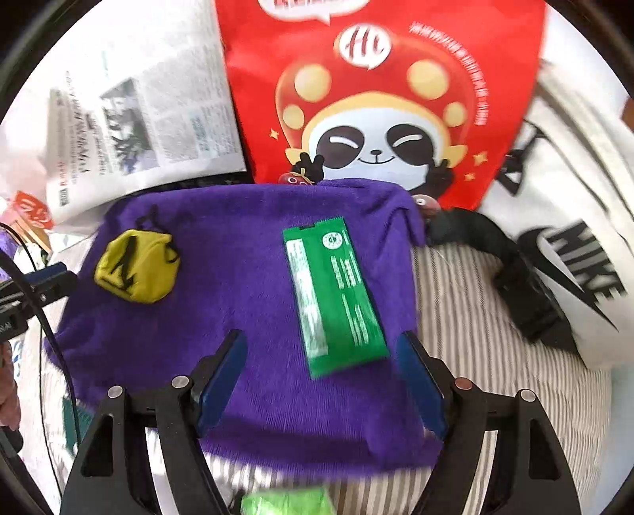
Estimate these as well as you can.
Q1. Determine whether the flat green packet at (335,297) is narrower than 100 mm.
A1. Yep

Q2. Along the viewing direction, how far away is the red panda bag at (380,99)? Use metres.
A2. 0.135

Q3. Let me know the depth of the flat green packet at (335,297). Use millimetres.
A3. 179

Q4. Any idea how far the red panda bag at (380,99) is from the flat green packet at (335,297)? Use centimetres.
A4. 14.8

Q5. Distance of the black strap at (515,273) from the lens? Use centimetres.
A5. 16.2

